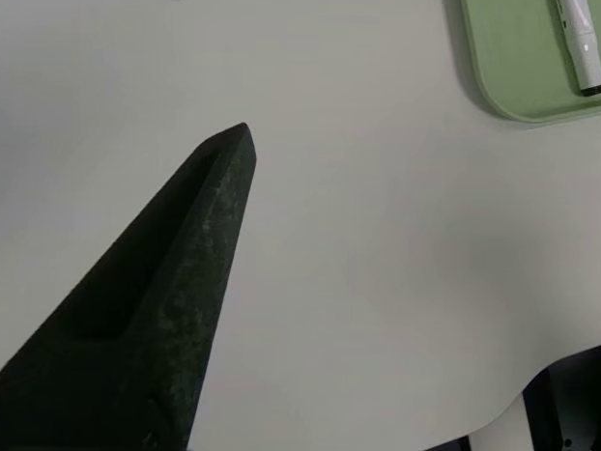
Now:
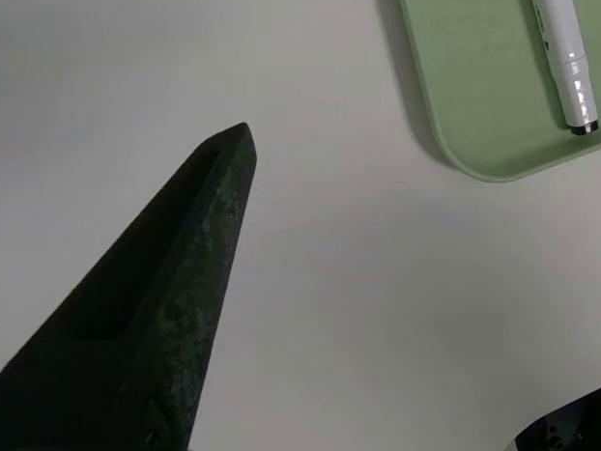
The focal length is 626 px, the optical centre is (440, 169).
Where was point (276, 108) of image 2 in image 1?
[359, 44]
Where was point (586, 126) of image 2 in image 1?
[596, 88]
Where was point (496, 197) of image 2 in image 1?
[523, 143]
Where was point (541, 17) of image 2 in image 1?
[561, 1]
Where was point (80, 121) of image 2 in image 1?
[217, 31]
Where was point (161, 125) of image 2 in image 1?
[274, 43]
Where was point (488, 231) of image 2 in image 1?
[516, 171]
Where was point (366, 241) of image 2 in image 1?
[418, 162]
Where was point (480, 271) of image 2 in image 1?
[509, 205]
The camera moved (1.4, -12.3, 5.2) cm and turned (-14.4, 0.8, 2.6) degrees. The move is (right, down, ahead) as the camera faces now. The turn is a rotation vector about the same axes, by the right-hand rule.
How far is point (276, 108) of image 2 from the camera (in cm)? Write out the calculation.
Same point in image 1: (359, 44)
Lens distortion: small
With the camera's turn undone = (359, 44) rotated by (14.4, -0.8, -2.6) degrees = (333, -128)
Disparity in y = -128 − 108 = -236 px
Pixels from centre = -128 − 169 = -297 px
Depth = (focal length × move down − pixels from centre × move ahead) / disparity = (626 × (-12.3) − (-297) × 5.2) / (-236) = (-7699.8 − (-1544.4)) / (-236) = -6155.4 / (-236) = 26.1 cm
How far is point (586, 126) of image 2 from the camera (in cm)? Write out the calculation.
Same point in image 1: (596, 88)
Lens distortion: small
With the camera's turn undone = (596, 88) rotated by (14.4, -0.8, -2.6) degrees = (589, -88)
Disparity in y = -88 − 126 = -214 px
Pixels from centre = -88 − 169 = -257 px
Depth = (focal length × move down − pixels from centre × move ahead) / disparity = (626 × (-12.3) − (-257) × 5.2) / (-214) = (-7699.8 − (-1336.4)) / (-214) = -6363.4 / (-214) = 29.7 cm
